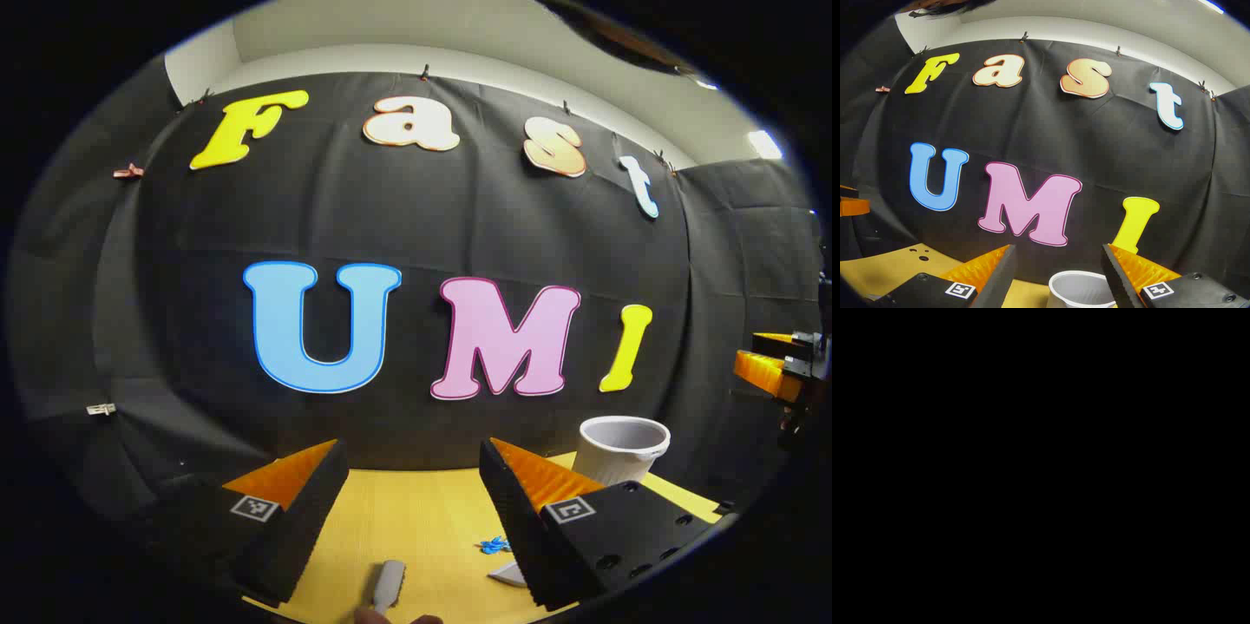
Judging by eye, the point at <1167, 159> is 0.582 meters from the camera.
Judging by eye, the point at <944, 219> is 0.597 meters from the camera.
Judging by eye, the point at <1181, 94> is 0.605 meters from the camera.
Judging by eye, the point at <941, 171> is 0.599 meters from the camera.
Judging by eye, the point at <1012, 86> is 0.655 meters from the camera.
Judging by eye, the point at <1026, 217> is 0.613 meters from the camera.
